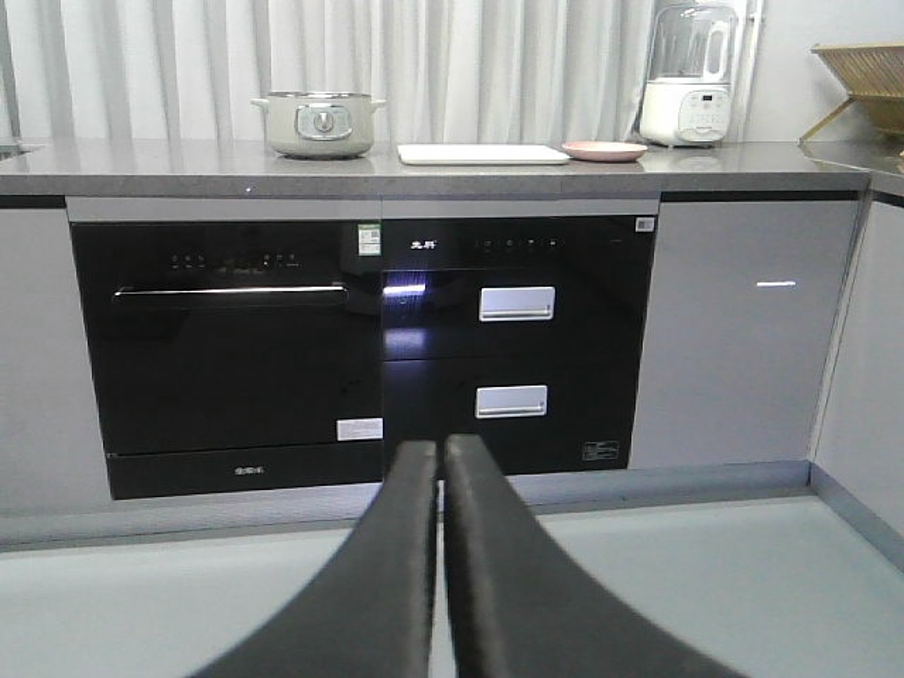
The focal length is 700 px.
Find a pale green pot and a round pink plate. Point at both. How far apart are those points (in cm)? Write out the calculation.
Pale green pot: at (319, 122), depth ≈ 149.9 cm
Round pink plate: at (605, 151), depth ≈ 156.8 cm
Difference in the image plane ≈ 62.9 cm
Depth difference = 156.8 - 149.9 = 6.9 cm
Total distance = √(difference in the image plane² + depth difference²) = √(62.9² + 6.9²) = 63.3 cm
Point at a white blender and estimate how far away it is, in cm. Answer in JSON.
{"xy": [687, 78], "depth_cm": 187.5}
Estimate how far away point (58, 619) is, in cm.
136.0
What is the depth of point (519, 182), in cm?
140.9
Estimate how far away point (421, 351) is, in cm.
152.1
